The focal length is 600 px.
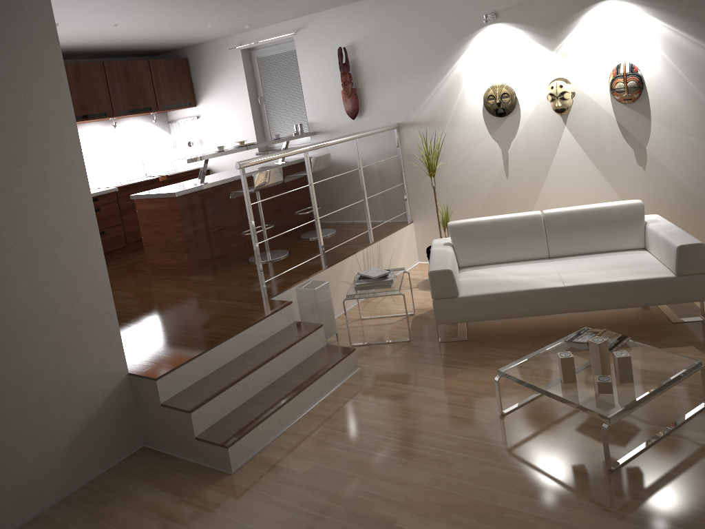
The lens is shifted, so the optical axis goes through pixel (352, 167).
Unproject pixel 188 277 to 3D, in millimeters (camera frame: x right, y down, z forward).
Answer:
(-1496, 999, 5515)

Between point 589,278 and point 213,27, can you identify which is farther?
point 213,27

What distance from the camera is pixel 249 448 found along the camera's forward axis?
10.7 ft

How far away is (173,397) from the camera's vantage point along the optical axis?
3.45m

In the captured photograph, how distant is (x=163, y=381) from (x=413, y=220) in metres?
3.47

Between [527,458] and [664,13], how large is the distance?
11.7 feet

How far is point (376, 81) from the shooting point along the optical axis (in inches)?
248

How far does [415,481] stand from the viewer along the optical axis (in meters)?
2.85

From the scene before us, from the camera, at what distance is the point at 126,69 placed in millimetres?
7053

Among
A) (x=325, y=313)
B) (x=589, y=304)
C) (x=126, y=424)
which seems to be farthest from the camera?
(x=325, y=313)

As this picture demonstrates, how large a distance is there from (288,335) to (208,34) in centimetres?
403

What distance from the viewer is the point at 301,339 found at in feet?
13.2

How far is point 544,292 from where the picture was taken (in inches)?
158

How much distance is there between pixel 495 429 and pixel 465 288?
3.89 feet

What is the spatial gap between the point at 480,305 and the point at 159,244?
10.4 ft

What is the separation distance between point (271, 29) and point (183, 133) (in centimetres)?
212

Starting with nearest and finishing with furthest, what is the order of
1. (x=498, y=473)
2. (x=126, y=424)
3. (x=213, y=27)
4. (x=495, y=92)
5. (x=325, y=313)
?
1. (x=498, y=473)
2. (x=126, y=424)
3. (x=325, y=313)
4. (x=495, y=92)
5. (x=213, y=27)

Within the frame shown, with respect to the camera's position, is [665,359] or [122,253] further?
[122,253]

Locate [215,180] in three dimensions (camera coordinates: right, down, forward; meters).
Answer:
(-1.35, 0.13, 5.91)

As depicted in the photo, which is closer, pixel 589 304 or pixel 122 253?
pixel 589 304

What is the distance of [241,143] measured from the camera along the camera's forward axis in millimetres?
6135

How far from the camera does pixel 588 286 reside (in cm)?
398

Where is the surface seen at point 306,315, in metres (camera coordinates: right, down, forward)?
(-0.35, 1.11, 4.56)
